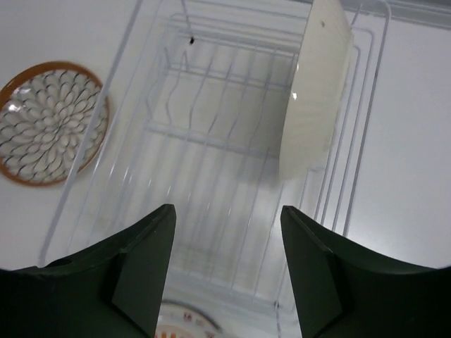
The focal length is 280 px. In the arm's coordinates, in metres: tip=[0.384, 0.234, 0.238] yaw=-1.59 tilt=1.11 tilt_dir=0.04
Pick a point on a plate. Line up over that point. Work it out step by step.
Plate: at (47, 102)
Going straight down, the gripper lands at: (248, 231)
Error right in the picture: about -0.322 m
Error up in the picture: about 0.210 m
Picture right, in the arm's axes = (cos(yaw), sin(yaw)) = (cos(-1.59), sin(-1.59)) = (-0.019, -1.000)
Picture up, in the arm's axes = (-sin(yaw), cos(yaw)) = (1.000, -0.019)
Move = error right * picture right + error up * picture up = -0.322 * (-0.019, -1.000) + 0.210 * (1.000, -0.019) = (0.216, 0.318) m
New position = tip + move = (0.384, 0.234) + (0.216, 0.318) = (0.600, 0.552) m
Distance to move = sqrt(0.216^2 + 0.318^2) = 0.384 m
Already lined up (within 0.02 m)? 0.384 >= 0.02, so no
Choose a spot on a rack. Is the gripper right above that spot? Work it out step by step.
Rack: at (193, 139)
Going straight down, the gripper lands at: (248, 231)
Error right in the picture: about -0.080 m
Error up in the picture: about 0.138 m
Picture right, in the arm's axes = (cos(yaw), sin(yaw)) = (cos(-1.59), sin(-1.59)) = (-0.019, -1.000)
Picture up, in the arm's axes = (-sin(yaw), cos(yaw)) = (1.000, -0.019)
Move = error right * picture right + error up * picture up = -0.080 * (-0.019, -1.000) + 0.138 * (1.000, -0.019) = (0.140, 0.077) m
New position = tip + move = (0.384, 0.234) + (0.140, 0.077) = (0.524, 0.311) m
Distance to move = sqrt(0.140^2 + 0.077^2) = 0.160 m
Lined up (within 0.02 m)? 0.160 >= 0.02, so no
